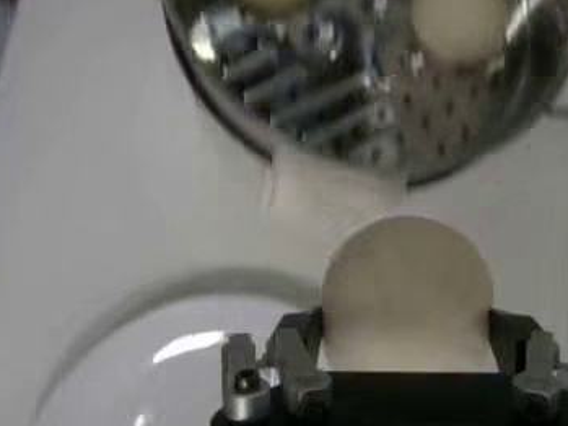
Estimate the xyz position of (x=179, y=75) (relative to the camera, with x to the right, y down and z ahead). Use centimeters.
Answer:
(-9.8, -13.4, 53.9)

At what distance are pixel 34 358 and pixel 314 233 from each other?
0.859ft

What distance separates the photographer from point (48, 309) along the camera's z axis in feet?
1.66

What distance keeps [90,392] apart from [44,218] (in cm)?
15.7

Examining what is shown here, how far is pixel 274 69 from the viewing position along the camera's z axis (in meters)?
0.39

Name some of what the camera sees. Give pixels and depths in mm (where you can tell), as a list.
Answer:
- steamer (375, 139): 389 mm
- held baozi (404, 288)

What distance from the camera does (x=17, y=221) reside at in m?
0.51

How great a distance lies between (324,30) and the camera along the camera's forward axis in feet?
1.29

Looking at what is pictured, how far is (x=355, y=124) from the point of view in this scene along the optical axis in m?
0.39

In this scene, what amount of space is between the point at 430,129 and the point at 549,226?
249mm

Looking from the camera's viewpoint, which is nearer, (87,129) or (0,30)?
(87,129)

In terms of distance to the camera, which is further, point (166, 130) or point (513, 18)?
point (166, 130)

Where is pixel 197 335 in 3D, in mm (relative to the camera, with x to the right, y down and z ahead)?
(-73, 108, 495)

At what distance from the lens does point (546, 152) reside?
0.56m

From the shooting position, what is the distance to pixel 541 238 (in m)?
0.54

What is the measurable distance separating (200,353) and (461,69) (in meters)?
0.33

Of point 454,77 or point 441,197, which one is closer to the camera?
point 454,77

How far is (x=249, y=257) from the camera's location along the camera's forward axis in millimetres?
521
